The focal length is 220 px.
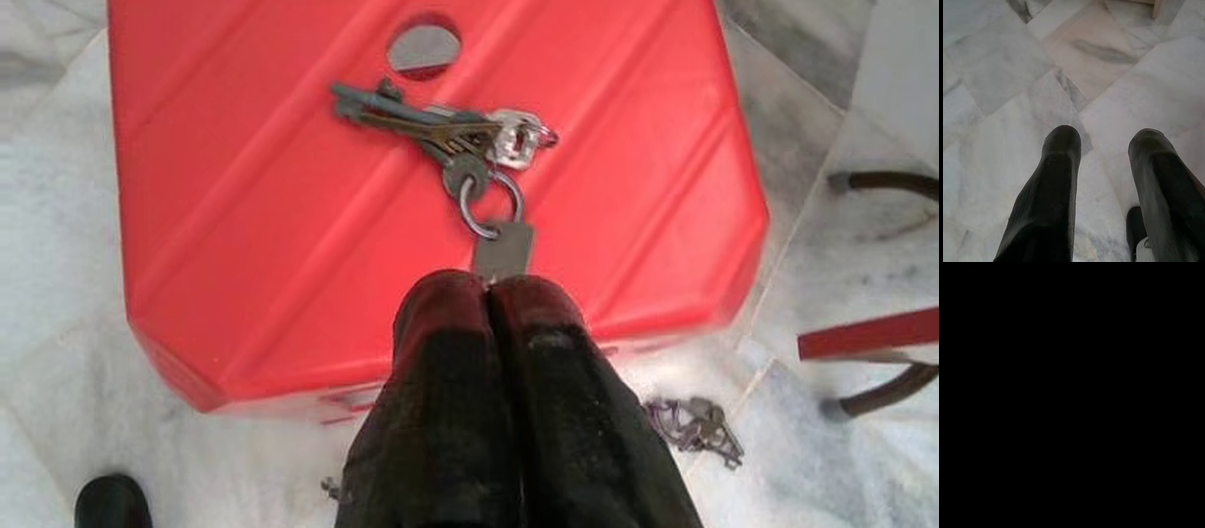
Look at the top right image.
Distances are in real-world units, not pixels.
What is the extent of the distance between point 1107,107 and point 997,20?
23.02 inches

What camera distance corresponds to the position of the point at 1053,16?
87.3 centimetres

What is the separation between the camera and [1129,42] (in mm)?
783

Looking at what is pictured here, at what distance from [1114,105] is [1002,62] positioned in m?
0.466

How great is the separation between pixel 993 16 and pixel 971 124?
457 mm

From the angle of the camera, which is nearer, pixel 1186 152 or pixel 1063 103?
pixel 1186 152

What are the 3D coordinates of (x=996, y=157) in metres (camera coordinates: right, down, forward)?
(-0.261, 0.088, 0.767)

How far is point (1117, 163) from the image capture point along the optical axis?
0.671 metres

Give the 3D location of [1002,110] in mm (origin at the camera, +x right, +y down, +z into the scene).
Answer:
(-254, -73, 809)

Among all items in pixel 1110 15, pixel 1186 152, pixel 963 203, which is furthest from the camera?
pixel 1110 15

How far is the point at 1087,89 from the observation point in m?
0.758

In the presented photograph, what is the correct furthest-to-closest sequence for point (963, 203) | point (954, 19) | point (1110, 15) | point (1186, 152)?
point (954, 19)
point (1110, 15)
point (963, 203)
point (1186, 152)

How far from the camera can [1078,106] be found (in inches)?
29.45

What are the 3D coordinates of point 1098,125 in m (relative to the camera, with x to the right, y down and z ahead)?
(0.081, -0.018, 0.716)

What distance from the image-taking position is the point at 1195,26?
74.8cm

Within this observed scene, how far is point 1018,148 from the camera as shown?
0.756 metres

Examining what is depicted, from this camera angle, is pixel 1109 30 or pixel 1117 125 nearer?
pixel 1117 125

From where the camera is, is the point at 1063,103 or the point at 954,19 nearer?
the point at 1063,103

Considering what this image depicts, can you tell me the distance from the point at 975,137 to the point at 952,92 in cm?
21.2

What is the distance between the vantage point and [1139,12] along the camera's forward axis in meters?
0.814

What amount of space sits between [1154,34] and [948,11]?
849 millimetres

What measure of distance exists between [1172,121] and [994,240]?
662mm

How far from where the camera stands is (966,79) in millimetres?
876
